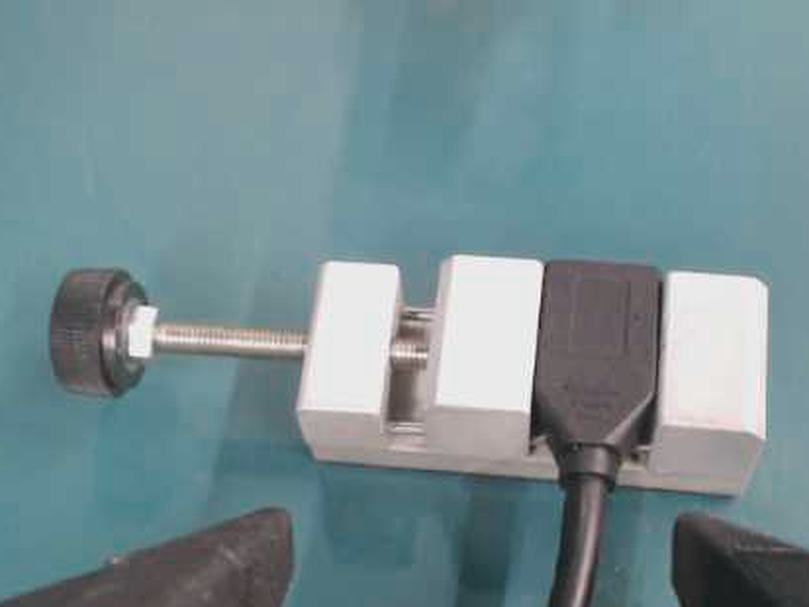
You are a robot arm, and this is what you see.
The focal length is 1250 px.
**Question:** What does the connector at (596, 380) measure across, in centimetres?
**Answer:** 1.6

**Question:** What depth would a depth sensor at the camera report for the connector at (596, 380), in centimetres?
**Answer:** 16.7

